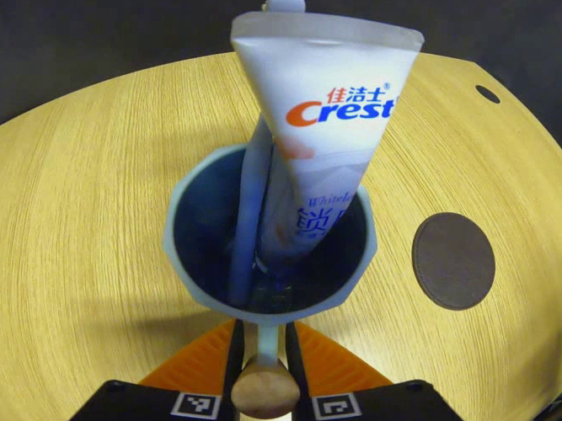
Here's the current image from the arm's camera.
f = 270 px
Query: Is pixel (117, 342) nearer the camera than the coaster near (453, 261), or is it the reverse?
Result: pixel (117, 342)
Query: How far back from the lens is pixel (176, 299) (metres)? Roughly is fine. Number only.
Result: 0.20
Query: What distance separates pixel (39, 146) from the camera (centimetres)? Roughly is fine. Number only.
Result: 26
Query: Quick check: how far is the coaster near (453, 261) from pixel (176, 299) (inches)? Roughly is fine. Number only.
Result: 10
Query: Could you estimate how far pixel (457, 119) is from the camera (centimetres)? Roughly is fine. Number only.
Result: 31
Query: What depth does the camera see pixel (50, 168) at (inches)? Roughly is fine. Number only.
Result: 10
